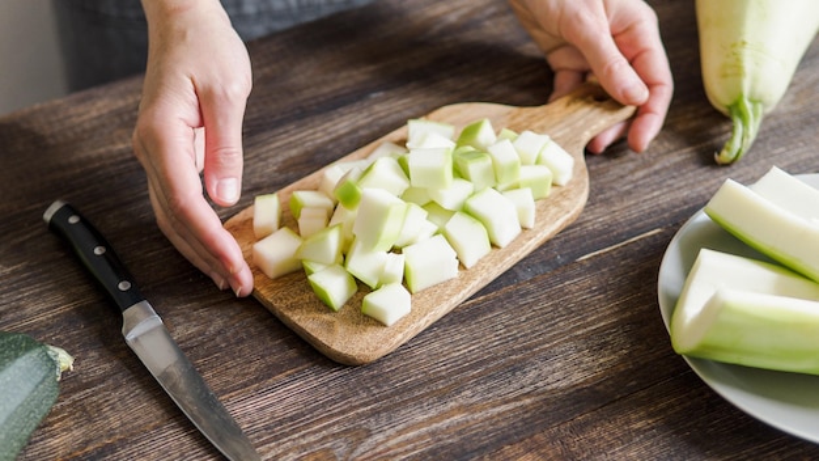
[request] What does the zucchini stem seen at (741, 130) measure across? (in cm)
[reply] 1.6 centimeters
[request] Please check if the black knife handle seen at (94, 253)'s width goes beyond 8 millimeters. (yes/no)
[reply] yes
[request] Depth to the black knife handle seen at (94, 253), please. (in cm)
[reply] 84.9 centimeters
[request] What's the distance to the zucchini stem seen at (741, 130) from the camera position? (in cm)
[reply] 92.8 centimeters
